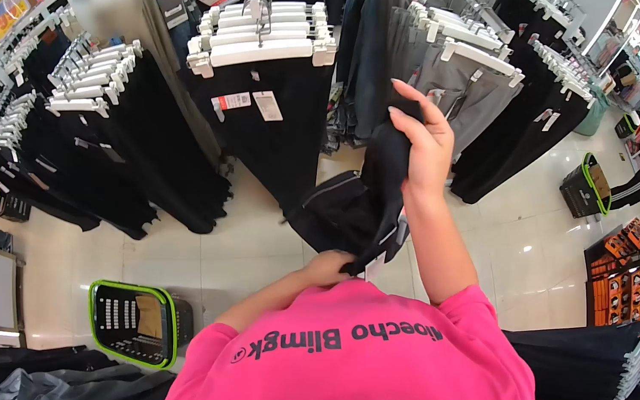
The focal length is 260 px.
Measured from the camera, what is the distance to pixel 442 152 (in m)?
0.251

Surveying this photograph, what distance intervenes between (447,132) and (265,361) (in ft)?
0.993

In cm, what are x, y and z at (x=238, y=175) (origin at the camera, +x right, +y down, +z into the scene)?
(-53.3, -15.9, 165.2)

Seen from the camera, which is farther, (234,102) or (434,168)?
(234,102)

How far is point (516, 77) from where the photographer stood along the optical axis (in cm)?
51.7

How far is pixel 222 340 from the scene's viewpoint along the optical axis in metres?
0.307

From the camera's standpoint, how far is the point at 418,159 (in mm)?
251

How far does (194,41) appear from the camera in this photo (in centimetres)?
42.2

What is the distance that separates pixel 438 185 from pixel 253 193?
57.56 inches

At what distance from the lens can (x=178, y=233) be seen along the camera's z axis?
1.455 m

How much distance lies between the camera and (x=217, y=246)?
144.9cm

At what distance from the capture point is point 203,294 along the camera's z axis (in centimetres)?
139.4

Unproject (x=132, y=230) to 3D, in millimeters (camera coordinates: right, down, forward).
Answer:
(-1255, 216, 1435)

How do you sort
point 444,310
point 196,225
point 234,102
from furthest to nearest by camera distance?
point 196,225
point 234,102
point 444,310

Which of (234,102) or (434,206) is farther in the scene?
(234,102)

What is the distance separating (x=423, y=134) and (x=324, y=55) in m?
0.330

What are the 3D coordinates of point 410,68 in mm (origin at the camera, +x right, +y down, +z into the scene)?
(256, -366, 638)

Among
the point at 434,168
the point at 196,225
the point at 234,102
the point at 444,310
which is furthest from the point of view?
the point at 196,225

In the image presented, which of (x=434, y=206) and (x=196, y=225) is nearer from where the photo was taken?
(x=434, y=206)

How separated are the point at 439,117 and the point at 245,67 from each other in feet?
1.346

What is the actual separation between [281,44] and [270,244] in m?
1.246

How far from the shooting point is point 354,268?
0.539 m

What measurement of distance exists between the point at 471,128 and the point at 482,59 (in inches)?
12.56
